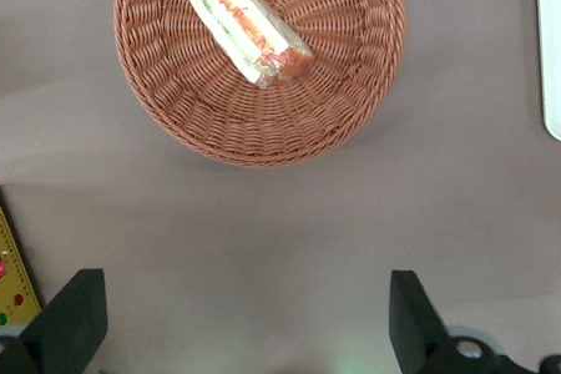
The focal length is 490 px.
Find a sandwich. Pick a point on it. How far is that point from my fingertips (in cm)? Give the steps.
Where the fingertips would meet: at (251, 277), depth ≈ 16.3 cm
Sandwich: at (251, 26), depth ≈ 43.4 cm
Forward = object depth - fingertip depth = 43.4 - 16.3 = 27.1 cm
Right of the fingertips ≈ -2.1 cm
Down from the fingertips ≈ -13.8 cm
Straight-line distance = √(forward² + right² + down²) = √(27.1² + (-2.1)² + (-13.8)²) = 30.5 cm
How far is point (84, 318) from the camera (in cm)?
13.2
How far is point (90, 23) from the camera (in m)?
0.540
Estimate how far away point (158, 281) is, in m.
0.641
